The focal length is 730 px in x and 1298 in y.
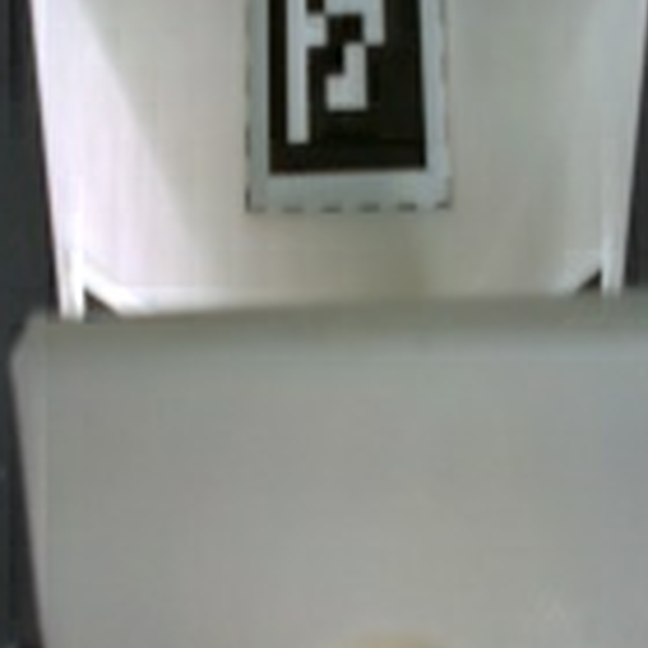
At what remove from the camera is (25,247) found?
0.121 metres

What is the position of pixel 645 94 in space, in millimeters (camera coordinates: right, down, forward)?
(52, -21, 119)

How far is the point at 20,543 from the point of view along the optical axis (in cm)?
13.4

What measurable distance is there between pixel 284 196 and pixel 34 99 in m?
0.051

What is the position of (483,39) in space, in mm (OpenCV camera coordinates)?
(19, -19, 88)

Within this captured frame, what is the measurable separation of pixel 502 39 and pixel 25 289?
0.081 meters

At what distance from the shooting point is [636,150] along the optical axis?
0.121 m

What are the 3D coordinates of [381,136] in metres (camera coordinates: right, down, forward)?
(0.007, -0.013, 0.087)

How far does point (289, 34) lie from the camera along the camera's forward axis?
0.283 ft

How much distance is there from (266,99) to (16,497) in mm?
74

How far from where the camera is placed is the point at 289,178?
8.7cm

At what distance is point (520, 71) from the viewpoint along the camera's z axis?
0.291 ft

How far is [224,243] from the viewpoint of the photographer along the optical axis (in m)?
0.087

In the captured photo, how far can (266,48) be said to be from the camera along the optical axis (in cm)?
8.6

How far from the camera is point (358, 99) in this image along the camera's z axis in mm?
87
